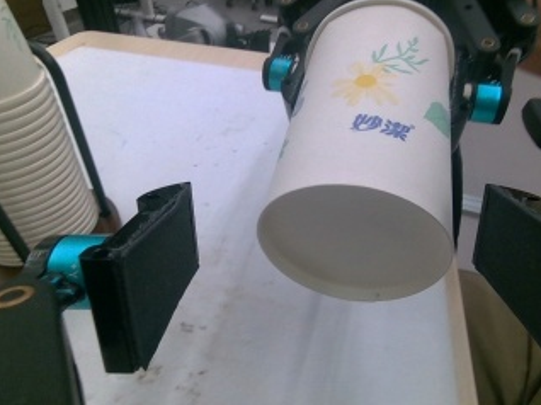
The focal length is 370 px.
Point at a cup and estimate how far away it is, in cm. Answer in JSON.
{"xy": [356, 220], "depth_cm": 10.5}
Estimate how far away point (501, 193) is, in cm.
9.1
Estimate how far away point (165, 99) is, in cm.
43.7
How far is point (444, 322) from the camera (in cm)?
24.2
